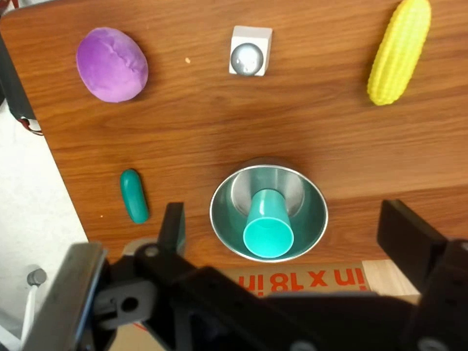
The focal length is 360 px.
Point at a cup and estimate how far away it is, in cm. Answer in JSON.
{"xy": [268, 233], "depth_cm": 35.6}
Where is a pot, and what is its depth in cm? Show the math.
Position in the image: (224, 224)
Opposite edges: (209, 213), (327, 213)
Apparent size = 327 − 209 = 118 px
Actual size ≈ 12.0 cm
Distance = focal length × actual size / apparent size = 360 × 12.0 / 118 = 36.6 cm
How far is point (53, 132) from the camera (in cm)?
41.3
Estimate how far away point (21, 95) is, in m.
1.120
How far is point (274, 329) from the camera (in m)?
0.074
